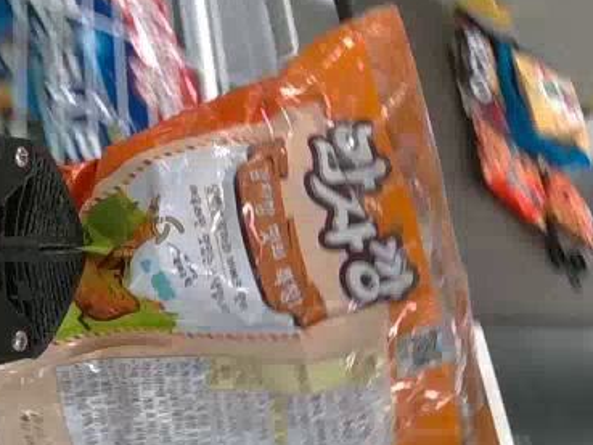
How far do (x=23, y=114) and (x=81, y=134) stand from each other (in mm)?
52

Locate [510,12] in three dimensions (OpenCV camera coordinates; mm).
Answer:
(529, -522, 1582)

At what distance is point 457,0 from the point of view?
1.65 meters

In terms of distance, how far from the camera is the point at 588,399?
114.28 inches

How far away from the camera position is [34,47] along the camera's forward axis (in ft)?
1.60

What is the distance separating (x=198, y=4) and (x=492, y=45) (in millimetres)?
1012

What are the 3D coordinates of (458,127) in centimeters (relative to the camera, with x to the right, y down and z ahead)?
(31.5, -18.4, 123.8)

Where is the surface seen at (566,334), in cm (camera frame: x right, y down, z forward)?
(130.2, 54.5, 303.0)

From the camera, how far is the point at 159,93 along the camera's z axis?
0.50 metres

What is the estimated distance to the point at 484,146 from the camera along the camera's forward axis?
1.21 m

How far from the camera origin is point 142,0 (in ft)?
1.71

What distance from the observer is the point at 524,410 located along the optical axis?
2.48 m

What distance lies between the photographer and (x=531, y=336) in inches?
109.83

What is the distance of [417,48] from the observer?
1.28m
